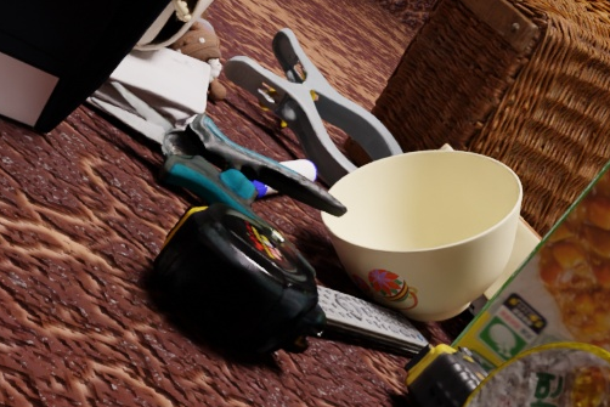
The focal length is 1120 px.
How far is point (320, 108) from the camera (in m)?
0.844
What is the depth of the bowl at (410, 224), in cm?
66.9
